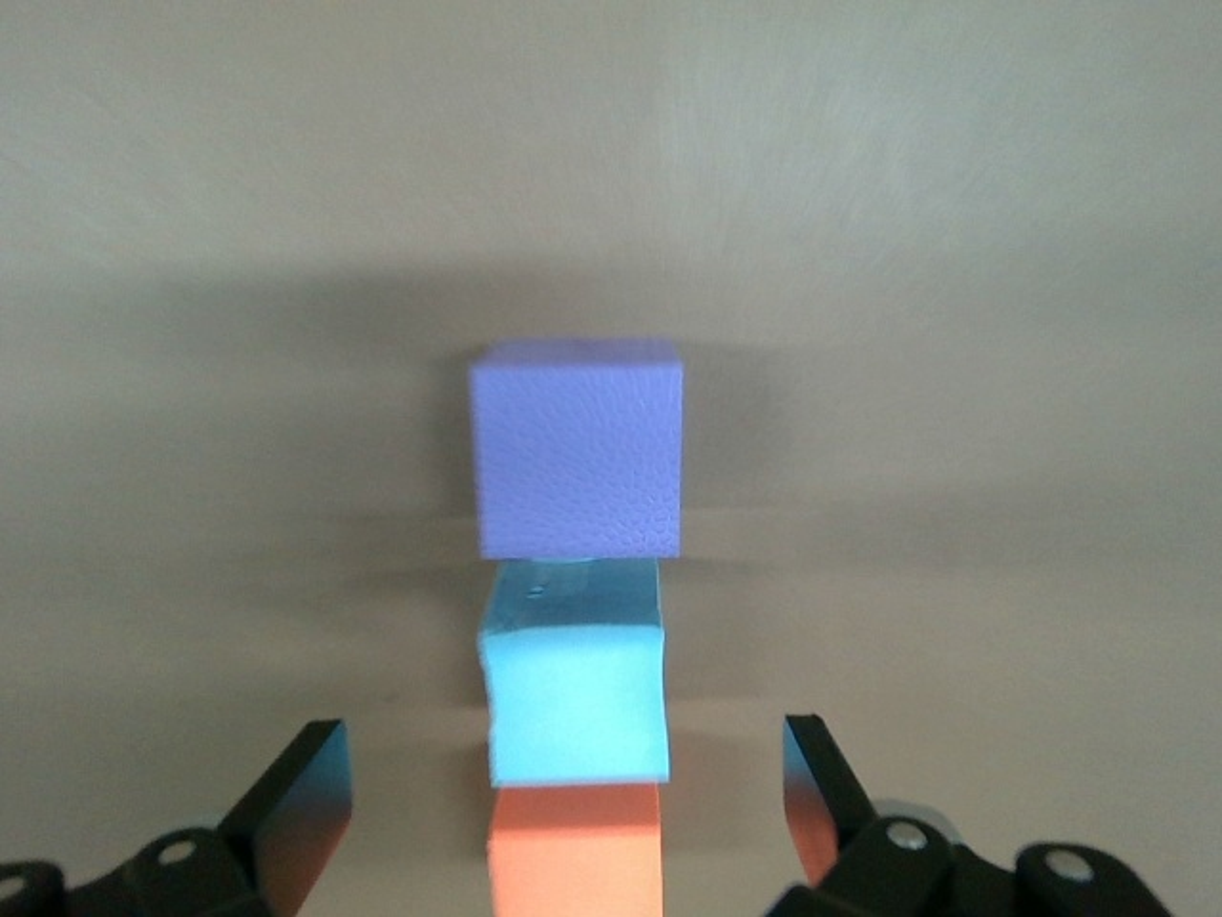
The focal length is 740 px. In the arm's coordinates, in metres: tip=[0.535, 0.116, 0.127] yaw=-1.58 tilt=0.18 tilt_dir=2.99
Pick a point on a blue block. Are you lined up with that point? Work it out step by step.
Blue block: at (569, 635)
Spot straight below the gripper: (579, 625)
Offset right in the image ≈ -0.002 m
Offset up in the image ≈ -0.003 m
Image right, in the arm's axes = (cos(yaw), sin(yaw)) = (cos(-1.58), sin(-1.58)) = (-0.009, -1.000)
Image up, in the arm's axes = (-sin(yaw), cos(yaw)) = (1.000, -0.009)
Move = offset right * image right + offset up * image up = -0.002 * (-0.009, -1.000) + (-0.003) * (1.000, -0.009) = (-0.003, 0.002) m
Goal = tip + move = (0.535, 0.116) + (-0.003, 0.002) = (0.532, 0.118) m
Length of the move = sqrt((-0.003)^2 + 0.002^2) = 0.004 m
Lined up (within 0.02 m)? 0.004 < 0.02, so yes
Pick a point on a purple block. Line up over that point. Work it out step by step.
Purple block: at (575, 419)
Spot straight below the gripper: (579, 625)
Offset right in the image ≈ 0.000 m
Offset up in the image ≈ 0.054 m
Image right, in the arm's axes = (cos(yaw), sin(yaw)) = (cos(-1.58), sin(-1.58)) = (-0.009, -1.000)
Image up, in the arm's axes = (-sin(yaw), cos(yaw)) = (1.000, -0.009)
Move = offset right * image right + offset up * image up = 0.000 * (-0.009, -1.000) + 0.054 * (1.000, -0.009) = (0.054, 0.000) m
Goal = tip + move = (0.535, 0.116) + (0.054, 0.000) = (0.589, 0.116) m
Length of the move = sqrt(0.054^2 + 0.000^2) = 0.054 m
Already lined up (within 0.02 m)? 0.054 >= 0.02, so no
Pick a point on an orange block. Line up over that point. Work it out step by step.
Orange block: at (569, 849)
Spot straight below the gripper: (579, 625)
Offset right in the image ≈ -0.008 m
Offset up in the image ≈ -0.106 m
Image right, in the arm's axes = (cos(yaw), sin(yaw)) = (cos(-1.58), sin(-1.58)) = (-0.009, -1.000)
Image up, in the arm's axes = (-sin(yaw), cos(yaw)) = (1.000, -0.009)
Move = offset right * image right + offset up * image up = -0.008 * (-0.009, -1.000) + (-0.106) * (1.000, -0.009) = (-0.106, 0.009) m
Goal = tip + move = (0.535, 0.116) + (-0.106, 0.009) = (0.429, 0.125) m
Length of the move = sqrt((-0.106)^2 + 0.009^2) = 0.106 m
Already lined up (within 0.02 m)? 0.106 >= 0.02, so no
